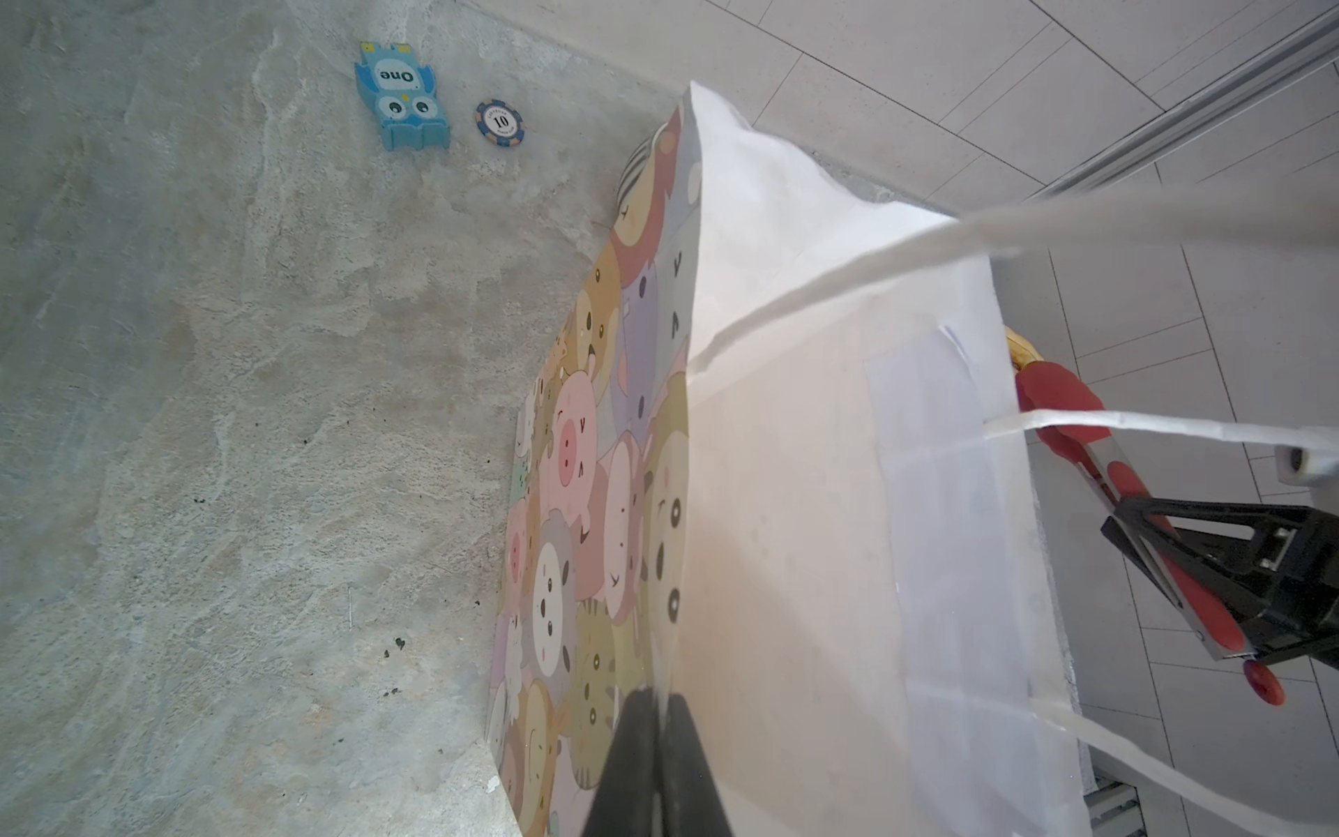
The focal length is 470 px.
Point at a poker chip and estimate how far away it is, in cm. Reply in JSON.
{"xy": [495, 114], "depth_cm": 39.1}
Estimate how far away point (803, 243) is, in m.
0.14
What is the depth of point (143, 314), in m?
0.27
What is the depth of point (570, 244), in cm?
39.7
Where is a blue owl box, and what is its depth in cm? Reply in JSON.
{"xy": [397, 85], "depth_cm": 34.4}
